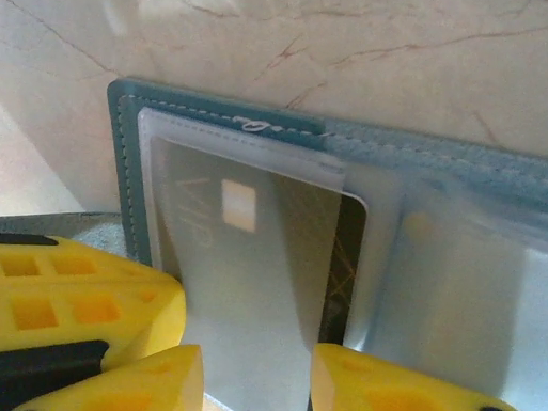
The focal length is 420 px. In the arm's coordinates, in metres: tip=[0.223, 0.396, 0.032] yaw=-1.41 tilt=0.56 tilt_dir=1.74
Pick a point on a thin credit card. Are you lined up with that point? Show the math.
Thin credit card: at (260, 243)
Going straight down, the gripper lands at: (282, 331)
Error right in the image ≈ -0.006 m
Error up in the image ≈ 0.023 m
Image right, in the arm's axes = (cos(yaw), sin(yaw)) = (cos(-1.41), sin(-1.41)) = (0.160, -0.987)
Image up, in the arm's axes = (-sin(yaw), cos(yaw)) = (0.987, 0.160)
Move = error right × image right + error up × image up = -0.006 × (0.160, -0.987) + 0.023 × (0.987, 0.160) = (0.022, 0.010) m
New position = tip + move = (0.223, 0.396) + (0.022, 0.010) = (0.245, 0.406) m
Distance to move = √(0.022² + 0.010²) = 0.024 m
Lined up (within 0.02 m)? 0.024 ≥ 0.02, so no
